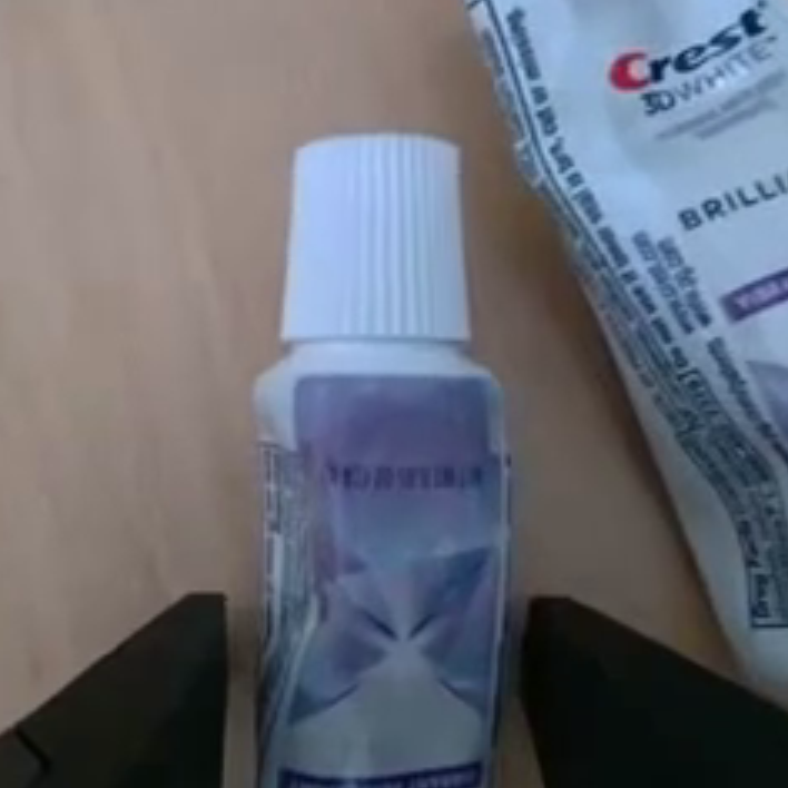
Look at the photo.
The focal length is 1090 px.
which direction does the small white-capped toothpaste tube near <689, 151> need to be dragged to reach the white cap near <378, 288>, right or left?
left
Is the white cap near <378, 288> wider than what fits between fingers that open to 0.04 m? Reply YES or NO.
NO
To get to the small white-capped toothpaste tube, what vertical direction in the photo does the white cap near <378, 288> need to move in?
up
